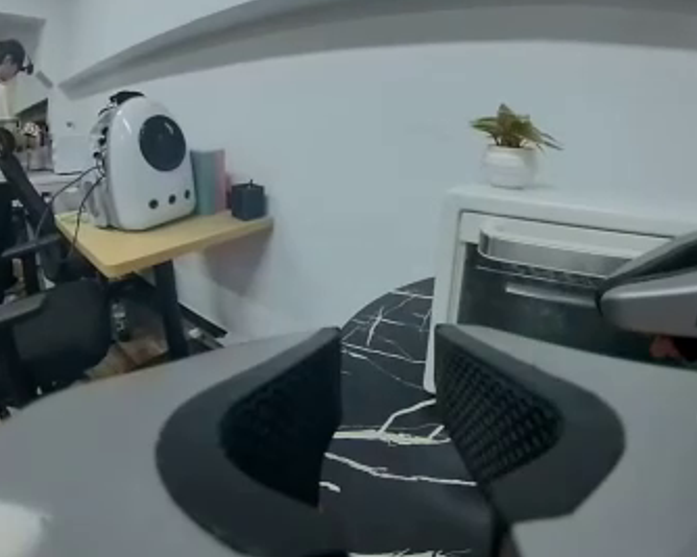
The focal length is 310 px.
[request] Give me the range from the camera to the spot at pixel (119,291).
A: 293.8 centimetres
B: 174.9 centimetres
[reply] B
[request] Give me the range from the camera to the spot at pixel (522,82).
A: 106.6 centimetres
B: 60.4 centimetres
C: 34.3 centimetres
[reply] B
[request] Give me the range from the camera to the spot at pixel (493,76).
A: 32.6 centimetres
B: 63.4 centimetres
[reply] B
